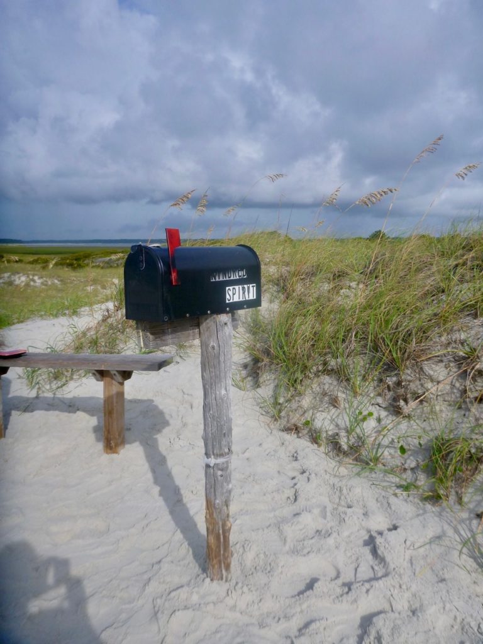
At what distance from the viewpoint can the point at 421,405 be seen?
12.7 feet

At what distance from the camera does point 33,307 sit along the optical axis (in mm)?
7672

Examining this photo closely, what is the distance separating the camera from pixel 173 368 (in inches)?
213

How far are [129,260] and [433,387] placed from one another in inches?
112

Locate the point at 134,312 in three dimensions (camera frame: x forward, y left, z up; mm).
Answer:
(2189, 501, 43)

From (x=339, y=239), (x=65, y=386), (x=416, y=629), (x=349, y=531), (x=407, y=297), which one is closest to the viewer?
(x=416, y=629)

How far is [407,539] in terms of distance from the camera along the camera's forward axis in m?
2.89

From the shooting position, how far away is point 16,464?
3.95m

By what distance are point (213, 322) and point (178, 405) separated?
8.32 feet

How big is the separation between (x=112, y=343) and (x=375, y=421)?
133 inches

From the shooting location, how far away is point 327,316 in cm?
460

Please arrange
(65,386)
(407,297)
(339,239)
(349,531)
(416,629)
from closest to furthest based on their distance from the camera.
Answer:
(416,629) < (349,531) < (407,297) < (65,386) < (339,239)

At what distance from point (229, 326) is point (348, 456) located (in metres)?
1.84

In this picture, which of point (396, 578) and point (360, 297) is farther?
point (360, 297)

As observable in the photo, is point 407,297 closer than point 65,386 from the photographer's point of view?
Yes

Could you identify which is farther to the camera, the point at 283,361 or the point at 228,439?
the point at 283,361

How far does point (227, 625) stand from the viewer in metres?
2.40

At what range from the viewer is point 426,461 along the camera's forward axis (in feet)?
11.0

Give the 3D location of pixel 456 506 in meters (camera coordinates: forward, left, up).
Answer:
(3.09, -1.42, -1.22)

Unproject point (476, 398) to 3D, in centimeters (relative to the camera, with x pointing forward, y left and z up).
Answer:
(370, -185, -60)

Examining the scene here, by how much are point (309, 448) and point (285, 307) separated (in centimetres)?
160

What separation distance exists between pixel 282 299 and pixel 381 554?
3.04 metres

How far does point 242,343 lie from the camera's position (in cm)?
528
